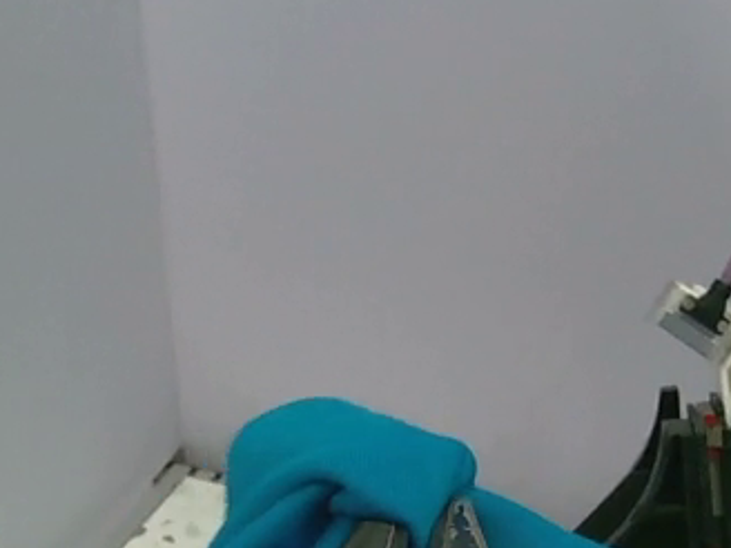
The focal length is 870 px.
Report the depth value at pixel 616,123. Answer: Relative to the camera, pixel 616,123 sits at a depth of 69.9 centimetres.
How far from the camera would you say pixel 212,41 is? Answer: The camera sees pixel 212,41 at a depth of 80.0 centimetres.
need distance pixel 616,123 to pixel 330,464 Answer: The straight-line distance between pixel 616,123 and pixel 330,464 is 62.7 centimetres.
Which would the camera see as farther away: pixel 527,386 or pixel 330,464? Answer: Of pixel 527,386 and pixel 330,464, the one with the larger depth is pixel 527,386.
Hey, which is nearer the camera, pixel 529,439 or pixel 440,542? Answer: Of pixel 529,439 and pixel 440,542, the shallower in depth is pixel 440,542.
